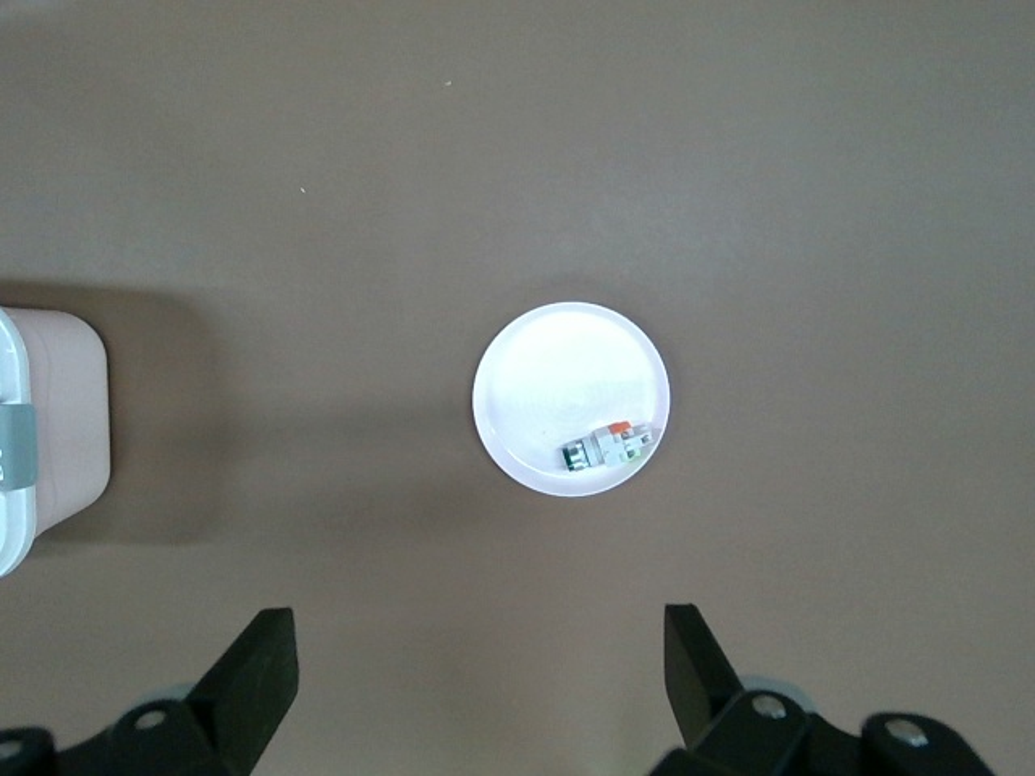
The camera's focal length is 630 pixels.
the depth at the white plate, in cm? Tell me briefly. The distance between the lens and the white plate is 60.4 centimeters.
Wider than 35 centimeters? I mean the white plate. Reply YES or NO. NO
